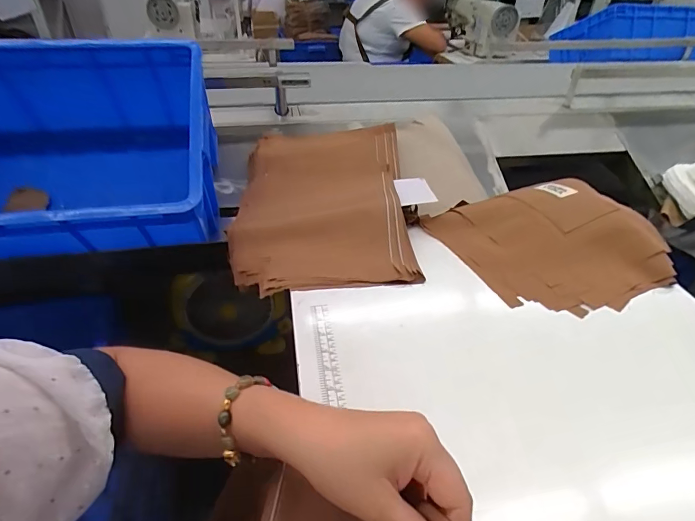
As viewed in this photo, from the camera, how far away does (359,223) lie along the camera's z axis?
2.073 feet

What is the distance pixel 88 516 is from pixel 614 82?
1.39m

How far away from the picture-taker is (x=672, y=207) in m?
0.90

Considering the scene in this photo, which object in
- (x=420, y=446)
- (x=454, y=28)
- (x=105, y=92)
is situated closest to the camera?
(x=420, y=446)

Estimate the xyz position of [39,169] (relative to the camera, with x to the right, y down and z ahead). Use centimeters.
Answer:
(-58.5, -17.2, 78.4)

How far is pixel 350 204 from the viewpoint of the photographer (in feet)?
2.19

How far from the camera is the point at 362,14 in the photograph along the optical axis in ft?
6.07

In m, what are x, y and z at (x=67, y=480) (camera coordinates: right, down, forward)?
(-0.201, 0.157, 0.295)

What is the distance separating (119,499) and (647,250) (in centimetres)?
92.4

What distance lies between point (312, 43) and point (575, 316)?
6.567 ft

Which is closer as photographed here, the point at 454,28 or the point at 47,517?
the point at 47,517

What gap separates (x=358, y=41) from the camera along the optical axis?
6.616 ft

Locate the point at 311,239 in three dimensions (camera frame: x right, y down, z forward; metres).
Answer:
(-0.054, -0.032, 0.621)

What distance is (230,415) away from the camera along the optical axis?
30.1 centimetres

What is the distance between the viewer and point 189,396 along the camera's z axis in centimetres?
32.4

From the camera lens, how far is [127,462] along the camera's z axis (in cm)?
71.4

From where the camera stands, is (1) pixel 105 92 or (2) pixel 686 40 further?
(2) pixel 686 40

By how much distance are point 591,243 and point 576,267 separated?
0.06m

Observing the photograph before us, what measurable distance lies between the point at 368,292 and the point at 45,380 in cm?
36.0

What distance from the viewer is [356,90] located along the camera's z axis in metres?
1.18

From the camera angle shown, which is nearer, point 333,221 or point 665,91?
point 333,221

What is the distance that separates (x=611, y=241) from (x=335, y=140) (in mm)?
547

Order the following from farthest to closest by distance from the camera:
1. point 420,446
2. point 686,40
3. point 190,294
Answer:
point 686,40
point 190,294
point 420,446
